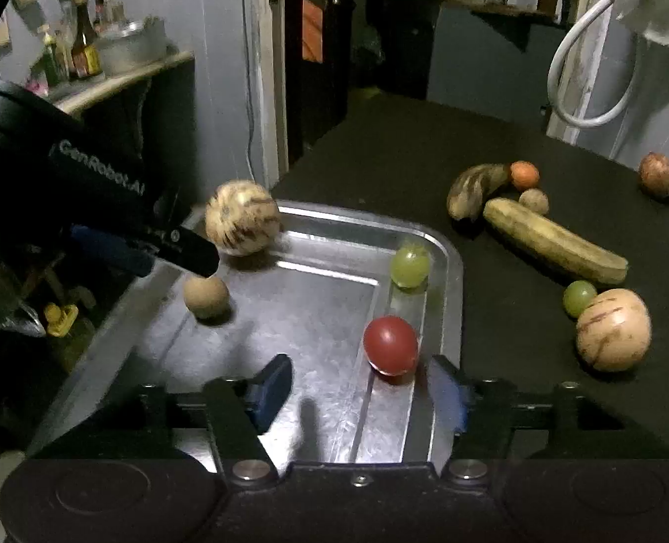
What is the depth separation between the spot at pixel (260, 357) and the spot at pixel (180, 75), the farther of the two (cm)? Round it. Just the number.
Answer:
70
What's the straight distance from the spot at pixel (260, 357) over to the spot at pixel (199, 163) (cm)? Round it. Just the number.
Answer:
105
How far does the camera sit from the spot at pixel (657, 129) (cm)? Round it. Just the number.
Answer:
41
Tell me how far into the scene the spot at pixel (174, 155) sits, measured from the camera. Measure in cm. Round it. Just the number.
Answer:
111
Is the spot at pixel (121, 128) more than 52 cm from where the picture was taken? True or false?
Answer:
True
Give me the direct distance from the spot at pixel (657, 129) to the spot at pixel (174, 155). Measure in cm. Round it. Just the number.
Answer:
129
